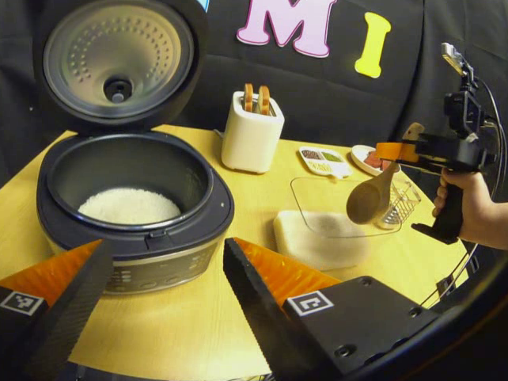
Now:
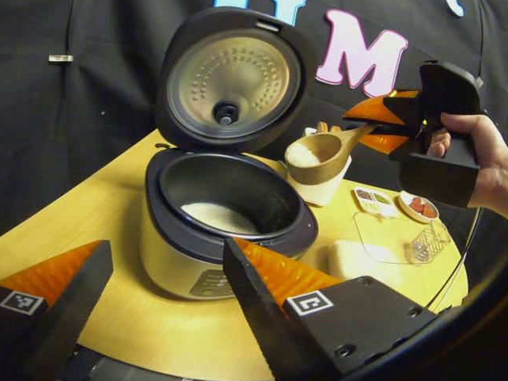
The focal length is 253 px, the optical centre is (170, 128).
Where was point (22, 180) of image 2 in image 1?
out of view
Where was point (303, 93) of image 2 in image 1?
[202, 56]
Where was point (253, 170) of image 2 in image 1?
[159, 146]
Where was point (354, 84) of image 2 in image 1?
[282, 42]
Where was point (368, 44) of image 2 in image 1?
[293, 1]
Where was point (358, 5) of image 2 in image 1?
out of view
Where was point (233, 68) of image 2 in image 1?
[112, 40]
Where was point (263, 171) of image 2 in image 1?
[170, 146]
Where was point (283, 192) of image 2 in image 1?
[194, 166]
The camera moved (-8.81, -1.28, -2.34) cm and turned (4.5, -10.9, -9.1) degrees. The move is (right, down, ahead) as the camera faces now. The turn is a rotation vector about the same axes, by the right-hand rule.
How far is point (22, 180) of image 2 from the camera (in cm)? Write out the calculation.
Match in image 1: out of view, so can't triangulate
Depth by eye ≈ 84.2 cm
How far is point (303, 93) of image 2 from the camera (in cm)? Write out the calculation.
Match in image 1: (202, 56)
Lens distortion: too large to triangulate
Depth by eye ≈ 35.9 cm
